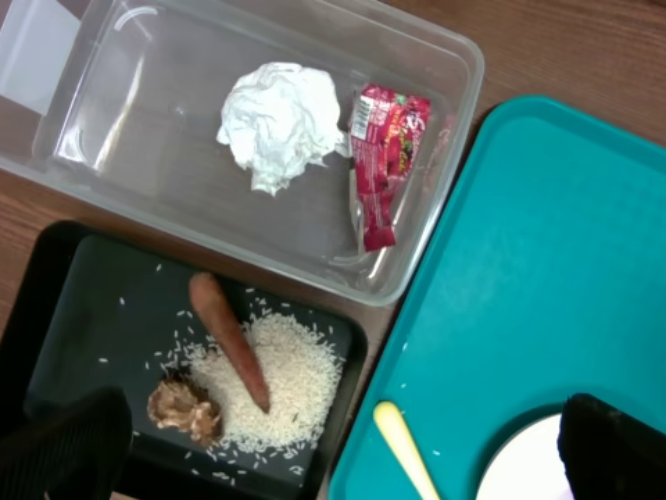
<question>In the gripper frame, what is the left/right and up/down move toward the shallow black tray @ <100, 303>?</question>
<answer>Left: 21.1 cm, down: 13.6 cm.</answer>
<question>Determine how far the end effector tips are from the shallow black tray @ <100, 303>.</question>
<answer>35.6 cm.</answer>
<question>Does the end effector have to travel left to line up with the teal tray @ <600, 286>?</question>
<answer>No.</answer>
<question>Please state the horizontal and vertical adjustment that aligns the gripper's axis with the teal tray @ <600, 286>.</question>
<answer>Right: 22.3 cm, down: 13.0 cm.</answer>
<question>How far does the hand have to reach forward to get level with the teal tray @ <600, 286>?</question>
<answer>27.2 cm.</answer>
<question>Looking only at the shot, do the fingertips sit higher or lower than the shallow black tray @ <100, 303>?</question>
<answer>Lower.</answer>
